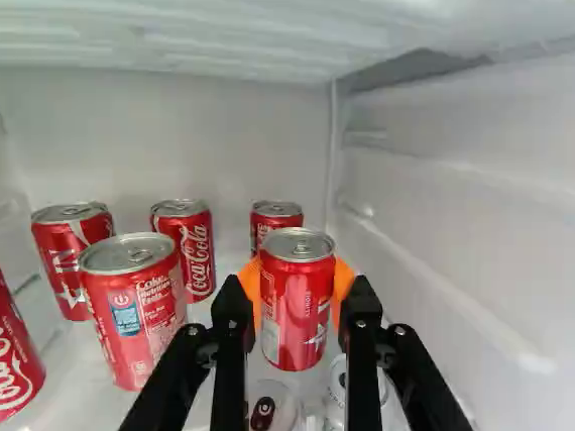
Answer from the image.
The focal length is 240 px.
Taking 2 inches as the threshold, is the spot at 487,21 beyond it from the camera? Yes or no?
yes
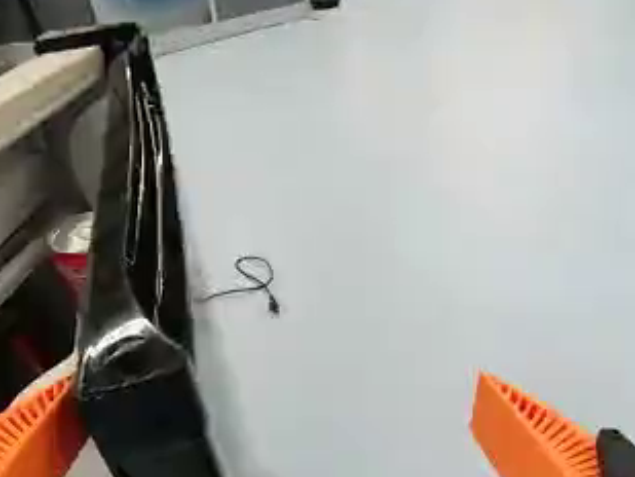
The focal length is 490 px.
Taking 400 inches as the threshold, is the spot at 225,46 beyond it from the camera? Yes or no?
no
